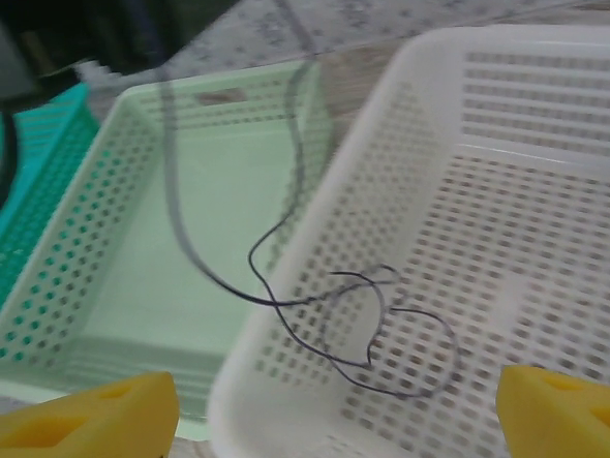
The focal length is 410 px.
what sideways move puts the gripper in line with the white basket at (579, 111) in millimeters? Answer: right 191 mm
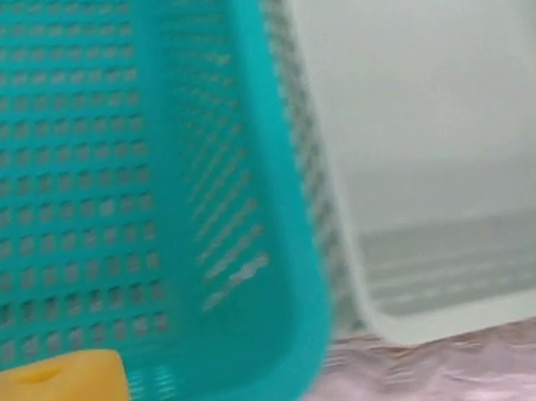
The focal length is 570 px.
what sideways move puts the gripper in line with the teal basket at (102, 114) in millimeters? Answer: left 134 mm
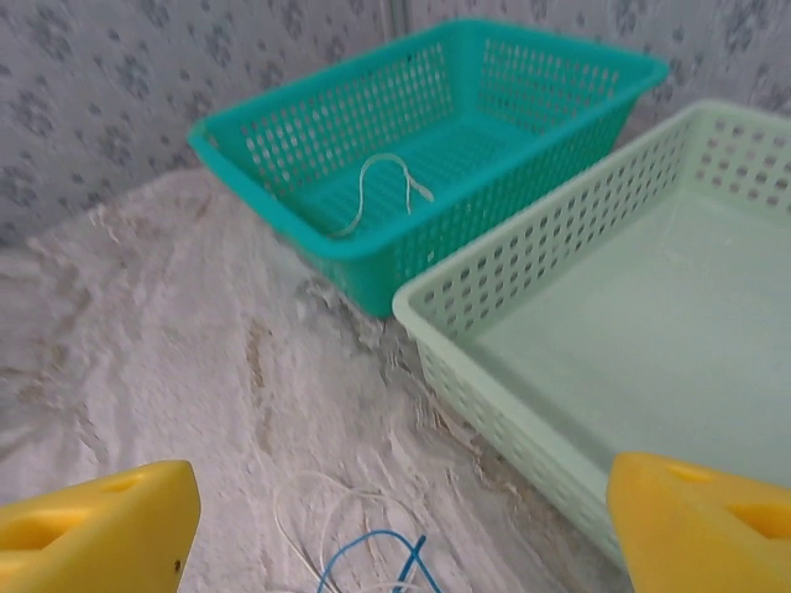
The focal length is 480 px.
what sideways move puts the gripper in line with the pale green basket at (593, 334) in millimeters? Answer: right 139 mm
